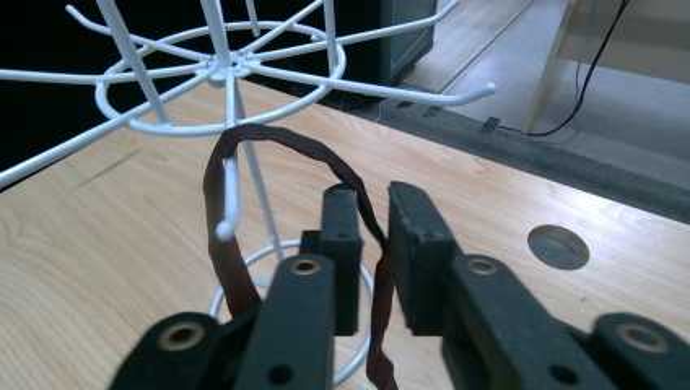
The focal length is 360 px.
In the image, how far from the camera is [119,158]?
0.447m

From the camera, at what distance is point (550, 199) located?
35.3cm

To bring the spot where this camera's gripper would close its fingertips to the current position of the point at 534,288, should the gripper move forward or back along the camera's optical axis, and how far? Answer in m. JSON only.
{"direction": "forward", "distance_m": 0.173}

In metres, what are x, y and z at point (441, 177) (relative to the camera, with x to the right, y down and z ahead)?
(0.106, -0.018, 0.384)

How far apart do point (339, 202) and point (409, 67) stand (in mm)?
2063

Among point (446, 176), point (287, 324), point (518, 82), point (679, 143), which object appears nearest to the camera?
point (287, 324)

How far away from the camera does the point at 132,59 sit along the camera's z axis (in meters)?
0.102

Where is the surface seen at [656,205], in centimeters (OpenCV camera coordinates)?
(108.0, 3.8, 121.4)

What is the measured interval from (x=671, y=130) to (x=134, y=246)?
1971 mm

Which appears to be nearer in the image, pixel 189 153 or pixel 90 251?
pixel 90 251

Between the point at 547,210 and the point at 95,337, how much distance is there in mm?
414

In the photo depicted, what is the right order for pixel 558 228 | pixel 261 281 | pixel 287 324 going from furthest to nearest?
pixel 558 228 → pixel 261 281 → pixel 287 324

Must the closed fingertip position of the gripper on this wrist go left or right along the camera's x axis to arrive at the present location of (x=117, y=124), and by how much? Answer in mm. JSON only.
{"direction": "left", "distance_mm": 85}

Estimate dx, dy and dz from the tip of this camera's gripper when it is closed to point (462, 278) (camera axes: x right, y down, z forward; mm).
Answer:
(14, 9, -45)

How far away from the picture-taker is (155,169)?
426 mm

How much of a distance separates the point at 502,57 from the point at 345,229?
7.528ft

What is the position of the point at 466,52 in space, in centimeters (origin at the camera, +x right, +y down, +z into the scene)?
(72.6, -84.7, 210.0)

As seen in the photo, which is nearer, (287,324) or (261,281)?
(287,324)

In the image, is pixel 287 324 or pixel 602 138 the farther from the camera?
pixel 602 138

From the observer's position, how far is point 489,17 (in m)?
2.458

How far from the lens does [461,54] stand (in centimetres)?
208.2

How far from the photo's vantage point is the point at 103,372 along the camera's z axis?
0.855 feet

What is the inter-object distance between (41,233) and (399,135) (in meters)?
0.407

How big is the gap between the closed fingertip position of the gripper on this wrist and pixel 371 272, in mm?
205

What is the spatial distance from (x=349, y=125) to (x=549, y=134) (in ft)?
4.553

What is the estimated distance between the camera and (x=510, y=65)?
6.395 ft

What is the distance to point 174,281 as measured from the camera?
1.022ft
